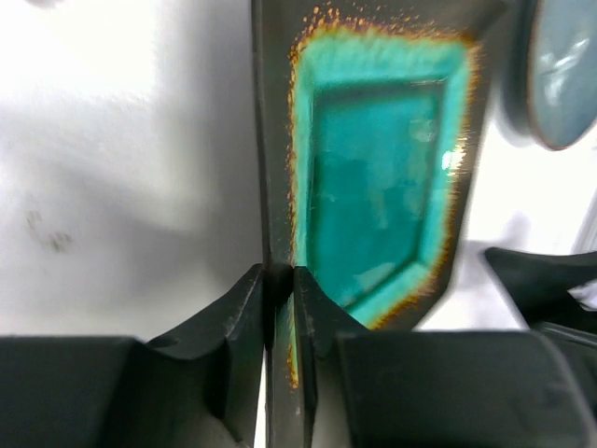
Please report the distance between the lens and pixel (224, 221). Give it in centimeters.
16.7
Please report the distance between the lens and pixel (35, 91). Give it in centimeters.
11.0
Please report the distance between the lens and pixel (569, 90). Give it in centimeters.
30.8
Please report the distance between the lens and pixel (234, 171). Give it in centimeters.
16.1
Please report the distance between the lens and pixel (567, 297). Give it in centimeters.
30.3
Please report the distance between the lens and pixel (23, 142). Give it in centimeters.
11.3
